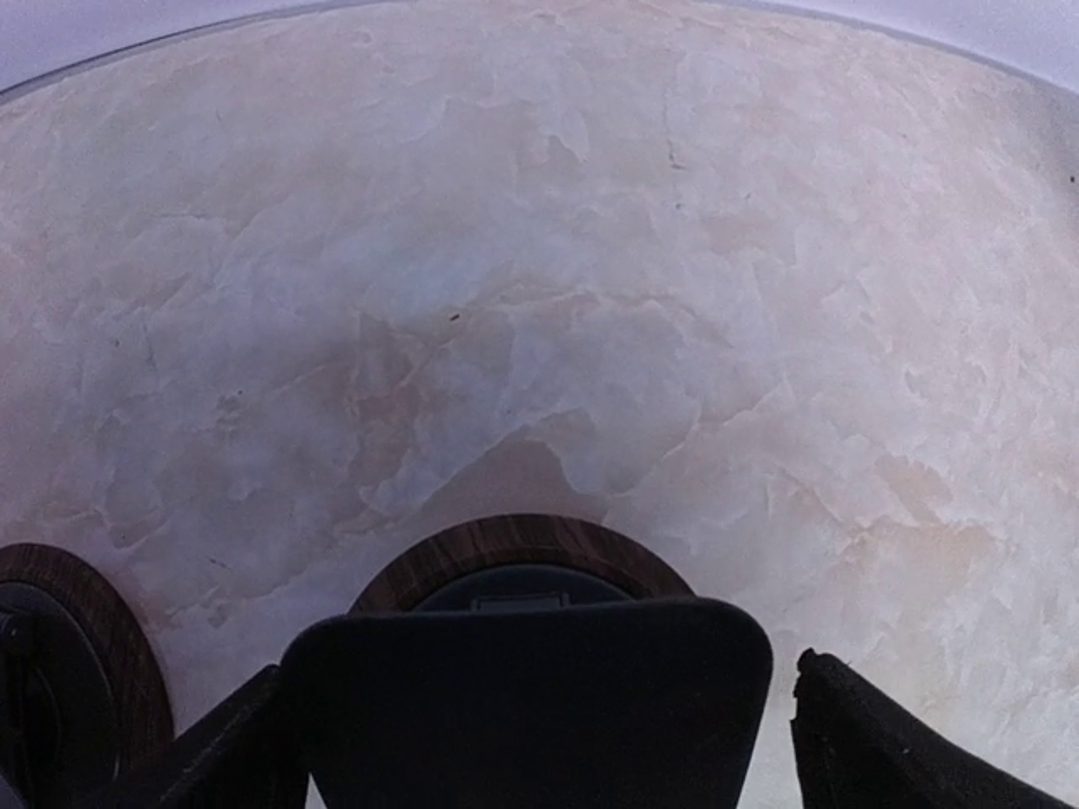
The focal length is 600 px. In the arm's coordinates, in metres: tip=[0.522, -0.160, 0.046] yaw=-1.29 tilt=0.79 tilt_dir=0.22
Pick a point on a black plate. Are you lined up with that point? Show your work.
Black plate: pixel (523, 701)
Where the gripper would land if lowered straight down: (548, 700)
Gap right in the picture ≈ -0.005 m
Gap up in the picture ≈ 0.006 m
Picture right, in the arm's axes = (cos(yaw), sin(yaw)) = (cos(-1.29), sin(-1.29)) = (0.277, -0.961)
Picture up, in the arm's axes = (-sin(yaw), cos(yaw)) = (0.961, 0.277)
Move = gap right · picture right + gap up · picture up = -0.005 · (0.277, -0.961) + 0.006 · (0.961, 0.277) = (0.004, 0.006) m
New position = tip + move = (0.522, -0.160) + (0.004, 0.006) = (0.526, -0.154) m
Length of the move = √(0.004² + 0.006²) = 0.007 m
Lined up (within 0.02 m)? 0.007 < 0.02, so yes
